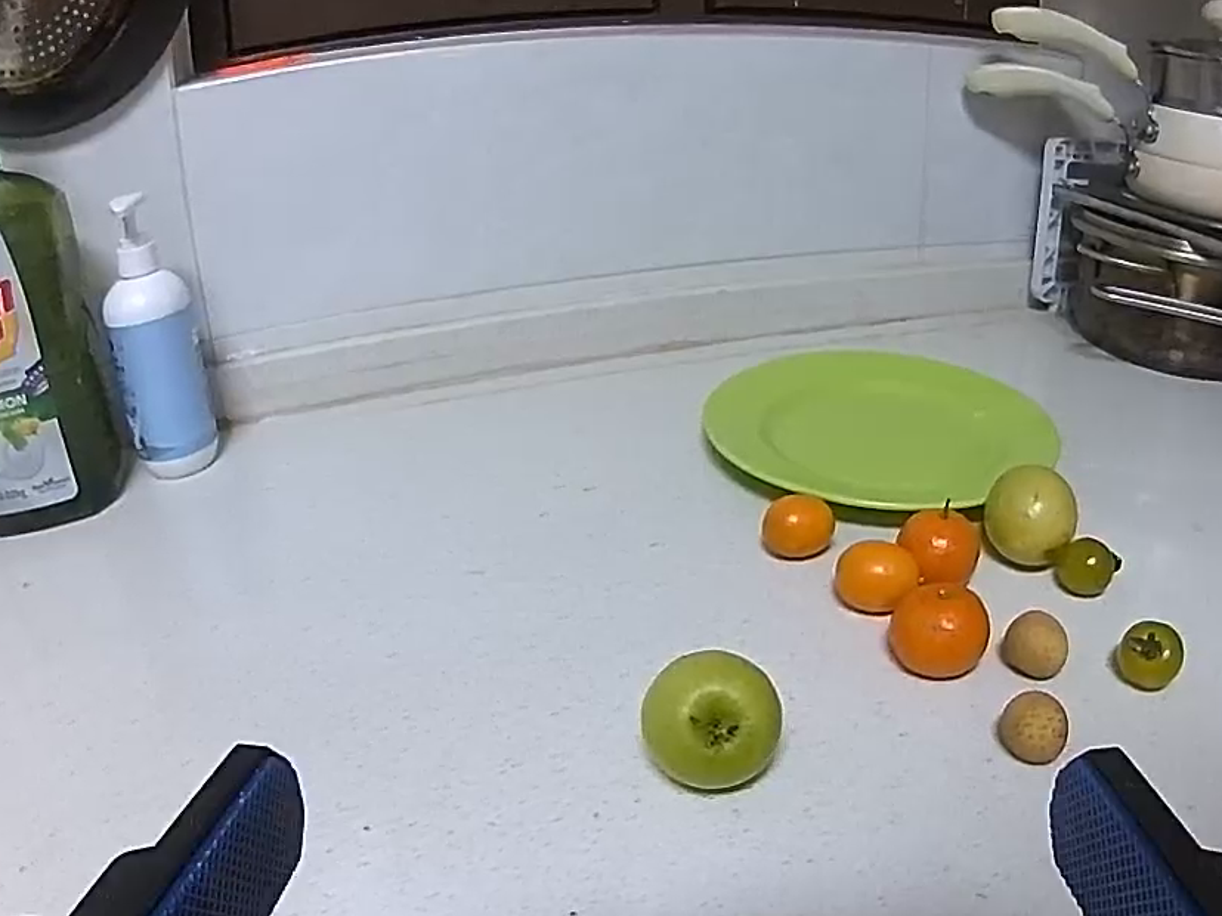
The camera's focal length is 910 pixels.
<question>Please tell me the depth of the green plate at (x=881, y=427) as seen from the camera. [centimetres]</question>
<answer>57.1 cm</answer>
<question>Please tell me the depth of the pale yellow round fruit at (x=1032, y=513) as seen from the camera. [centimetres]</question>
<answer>41.8 cm</answer>
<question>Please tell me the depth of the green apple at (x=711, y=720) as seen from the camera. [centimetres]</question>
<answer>30.3 cm</answer>
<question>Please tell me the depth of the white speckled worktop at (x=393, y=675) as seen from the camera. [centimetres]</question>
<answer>37.2 cm</answer>
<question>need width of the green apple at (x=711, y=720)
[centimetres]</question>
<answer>5.0 cm</answer>
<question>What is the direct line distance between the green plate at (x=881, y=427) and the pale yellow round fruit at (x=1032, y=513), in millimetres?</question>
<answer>167 mm</answer>
